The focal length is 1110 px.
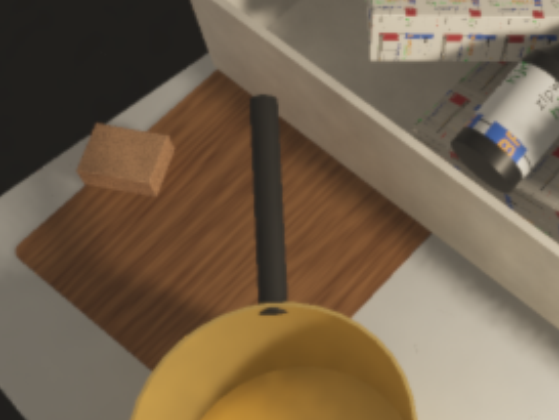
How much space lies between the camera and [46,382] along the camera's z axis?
0.950 m

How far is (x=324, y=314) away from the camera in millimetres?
815

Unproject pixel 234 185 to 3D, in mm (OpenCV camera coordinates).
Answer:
(-39, -21, 1015)

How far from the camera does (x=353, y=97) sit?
896 millimetres

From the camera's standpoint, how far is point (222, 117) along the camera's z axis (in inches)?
41.50

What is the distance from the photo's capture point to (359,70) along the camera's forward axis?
3.458ft

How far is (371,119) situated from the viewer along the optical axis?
0.887m

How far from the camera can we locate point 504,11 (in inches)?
34.86

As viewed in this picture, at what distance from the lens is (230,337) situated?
0.847m

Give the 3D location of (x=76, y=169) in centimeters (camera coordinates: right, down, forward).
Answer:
(-17.2, -3.4, 102.1)

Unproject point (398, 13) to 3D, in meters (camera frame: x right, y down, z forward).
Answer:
(0.093, -0.155, 0.884)

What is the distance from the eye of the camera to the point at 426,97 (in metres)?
1.028
